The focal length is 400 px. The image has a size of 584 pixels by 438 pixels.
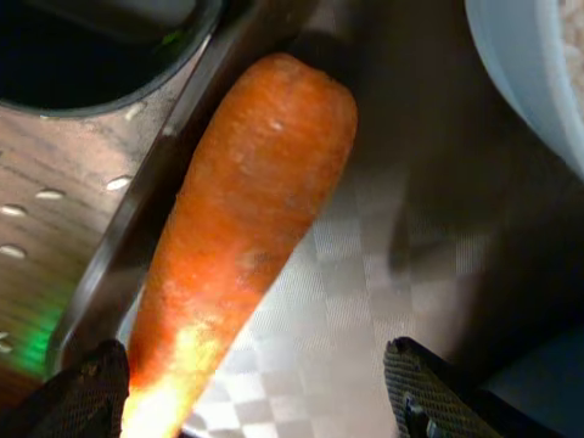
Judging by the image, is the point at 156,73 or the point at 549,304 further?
the point at 549,304

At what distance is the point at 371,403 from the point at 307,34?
0.117 meters

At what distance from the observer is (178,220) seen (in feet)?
0.264

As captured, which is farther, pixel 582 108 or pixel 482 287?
pixel 482 287

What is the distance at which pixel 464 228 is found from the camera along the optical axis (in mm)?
110

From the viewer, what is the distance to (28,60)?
85 millimetres

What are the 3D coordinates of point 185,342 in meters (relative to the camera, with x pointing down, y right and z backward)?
(0.028, -0.024, -0.088)

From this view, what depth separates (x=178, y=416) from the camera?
0.327 ft

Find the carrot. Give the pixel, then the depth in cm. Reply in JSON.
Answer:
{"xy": [254, 219], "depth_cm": 7.6}

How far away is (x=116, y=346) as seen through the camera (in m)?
0.086

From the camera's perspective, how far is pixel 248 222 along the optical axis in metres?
0.076

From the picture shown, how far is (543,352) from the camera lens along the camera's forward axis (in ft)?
0.393

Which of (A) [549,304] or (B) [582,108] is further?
(A) [549,304]

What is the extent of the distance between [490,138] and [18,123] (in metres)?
0.116

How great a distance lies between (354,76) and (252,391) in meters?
0.103

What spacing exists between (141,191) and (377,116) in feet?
0.192

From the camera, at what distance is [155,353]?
0.293ft

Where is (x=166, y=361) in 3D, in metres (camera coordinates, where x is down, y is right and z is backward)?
(0.033, -0.030, -0.090)
